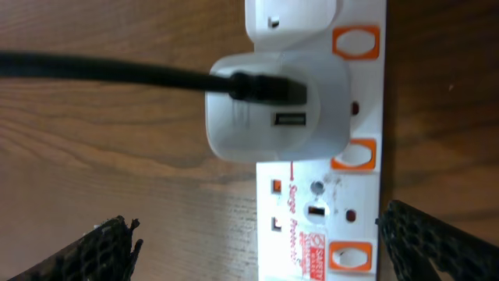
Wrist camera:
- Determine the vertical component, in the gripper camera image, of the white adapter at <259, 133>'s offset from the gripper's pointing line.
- Up 28 millimetres
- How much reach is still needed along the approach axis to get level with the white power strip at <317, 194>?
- 37 millimetres
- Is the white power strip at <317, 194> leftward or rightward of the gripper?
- Right
